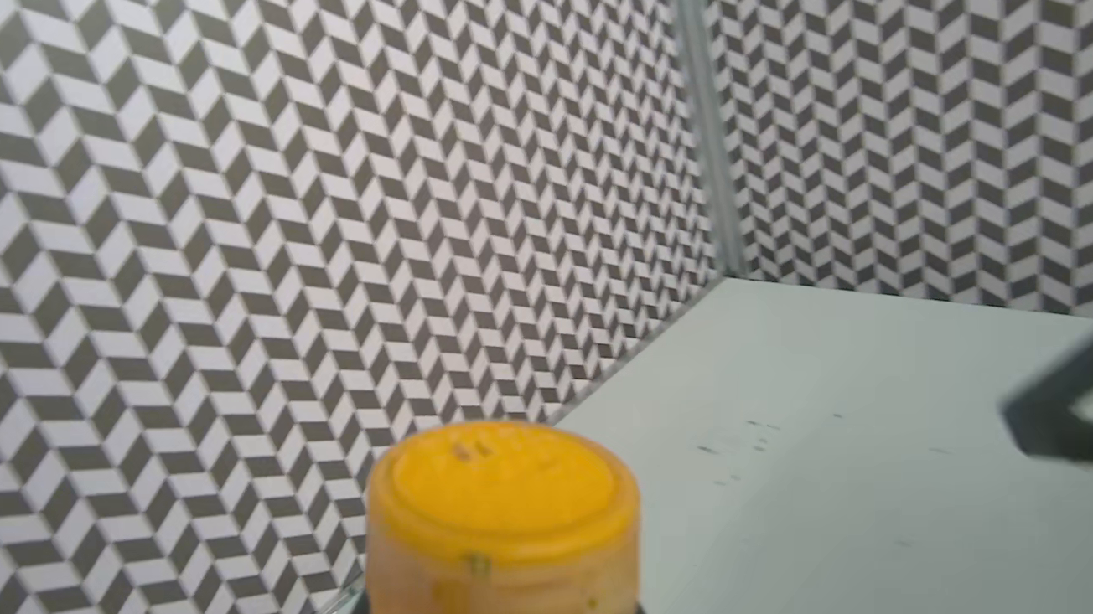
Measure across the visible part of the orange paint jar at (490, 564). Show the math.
Real span ≈ 3.0 cm
Endpoints: (366, 564), (639, 564)
Span in pixels = 639 − 366 = 273 px
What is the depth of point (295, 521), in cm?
48.2
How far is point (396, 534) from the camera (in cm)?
6.0
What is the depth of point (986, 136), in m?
0.544
